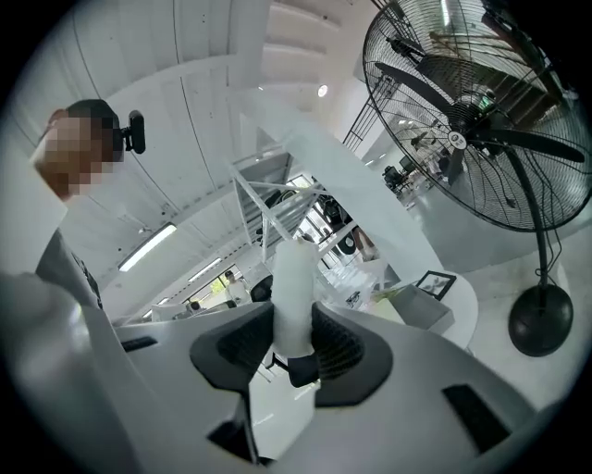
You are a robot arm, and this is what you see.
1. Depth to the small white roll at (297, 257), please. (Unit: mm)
110
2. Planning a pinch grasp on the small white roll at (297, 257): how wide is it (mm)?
31
